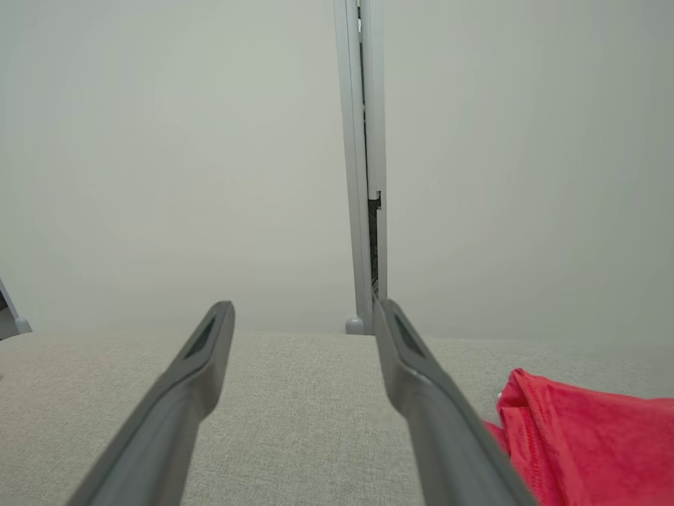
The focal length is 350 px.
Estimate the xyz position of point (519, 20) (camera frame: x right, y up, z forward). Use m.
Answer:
(0.261, 0.334, 0.541)

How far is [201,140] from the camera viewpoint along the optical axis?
651 millimetres

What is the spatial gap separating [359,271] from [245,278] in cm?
24.6

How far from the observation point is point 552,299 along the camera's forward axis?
66.3 cm

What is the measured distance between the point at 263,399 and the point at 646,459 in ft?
0.93

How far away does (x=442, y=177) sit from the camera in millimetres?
628

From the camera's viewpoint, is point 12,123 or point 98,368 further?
point 12,123

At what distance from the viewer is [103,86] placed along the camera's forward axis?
0.64m

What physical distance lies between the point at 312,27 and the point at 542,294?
60.7 centimetres

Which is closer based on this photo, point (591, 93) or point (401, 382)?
point (401, 382)

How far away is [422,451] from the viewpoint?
71 mm

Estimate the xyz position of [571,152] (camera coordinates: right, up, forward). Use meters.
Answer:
(0.363, 0.155, 0.585)

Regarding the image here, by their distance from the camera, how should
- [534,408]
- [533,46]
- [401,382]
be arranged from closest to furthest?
[401,382] < [534,408] < [533,46]

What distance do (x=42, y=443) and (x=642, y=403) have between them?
479 mm

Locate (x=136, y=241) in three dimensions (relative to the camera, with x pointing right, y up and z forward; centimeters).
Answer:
(-45.0, 2.7, 74.1)

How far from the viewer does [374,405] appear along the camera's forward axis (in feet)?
1.01

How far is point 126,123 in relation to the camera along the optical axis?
2.159ft

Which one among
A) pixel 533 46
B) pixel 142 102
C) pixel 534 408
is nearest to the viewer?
pixel 534 408

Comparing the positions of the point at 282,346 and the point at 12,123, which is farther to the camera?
the point at 12,123

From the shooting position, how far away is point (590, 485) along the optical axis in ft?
0.66

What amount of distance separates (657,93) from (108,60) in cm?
90.0

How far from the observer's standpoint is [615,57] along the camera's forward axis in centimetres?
53.7

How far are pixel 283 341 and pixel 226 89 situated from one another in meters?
0.46
